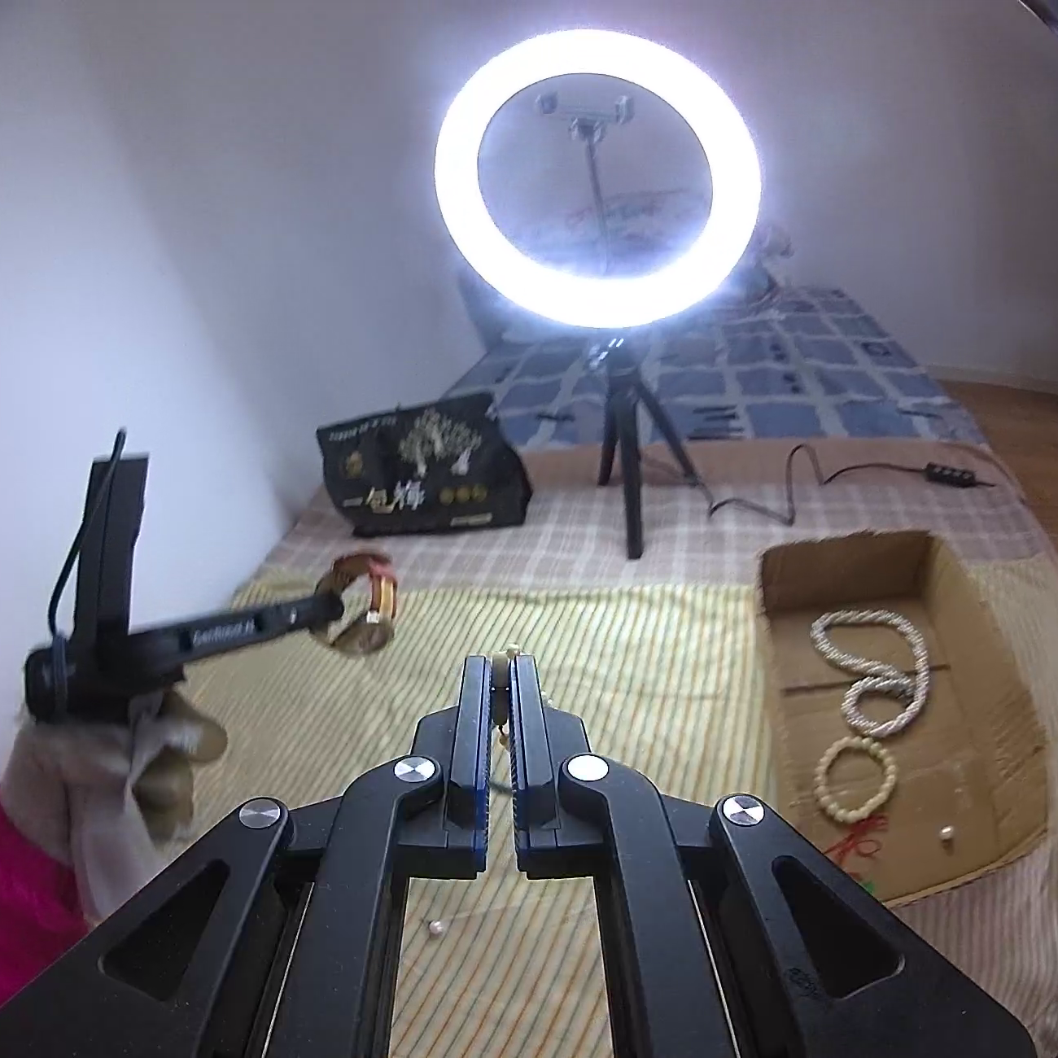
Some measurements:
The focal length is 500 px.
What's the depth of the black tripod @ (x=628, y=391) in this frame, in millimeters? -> I'd estimate 440 mm.
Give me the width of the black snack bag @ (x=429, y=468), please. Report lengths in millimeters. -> Around 146 mm, I'd say.
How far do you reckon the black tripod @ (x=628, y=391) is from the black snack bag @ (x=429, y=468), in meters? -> 0.24 m or so.
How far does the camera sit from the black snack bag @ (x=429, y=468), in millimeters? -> Its depth is about 553 mm.
